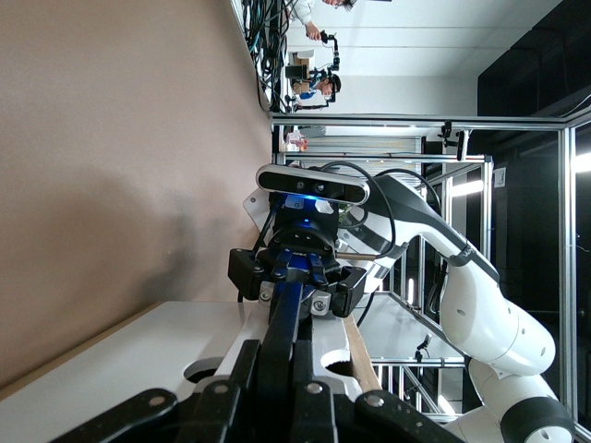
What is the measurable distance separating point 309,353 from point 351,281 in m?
0.14

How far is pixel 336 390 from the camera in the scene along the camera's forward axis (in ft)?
0.53

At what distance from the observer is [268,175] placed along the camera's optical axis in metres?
0.32

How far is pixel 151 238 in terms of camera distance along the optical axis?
0.41 metres

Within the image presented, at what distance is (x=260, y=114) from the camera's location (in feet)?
3.80

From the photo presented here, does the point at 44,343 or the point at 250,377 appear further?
the point at 44,343

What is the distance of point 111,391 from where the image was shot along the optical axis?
0.21m

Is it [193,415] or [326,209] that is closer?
[193,415]

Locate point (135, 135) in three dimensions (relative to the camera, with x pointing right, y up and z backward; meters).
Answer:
(-0.166, 0.092, -0.363)

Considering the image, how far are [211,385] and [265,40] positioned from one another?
43.90 inches

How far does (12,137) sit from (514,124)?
5.160 ft

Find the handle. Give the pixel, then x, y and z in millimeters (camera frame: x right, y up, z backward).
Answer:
(282, 342), at (-7, -47, -144)

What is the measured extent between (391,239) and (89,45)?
0.40m

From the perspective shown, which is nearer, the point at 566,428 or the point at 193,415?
the point at 193,415

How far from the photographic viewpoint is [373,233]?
1.633 ft

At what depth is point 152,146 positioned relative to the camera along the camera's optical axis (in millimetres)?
401

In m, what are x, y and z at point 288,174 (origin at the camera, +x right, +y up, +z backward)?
(-0.009, 0.046, -0.324)

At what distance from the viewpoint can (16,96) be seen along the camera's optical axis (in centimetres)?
21.9
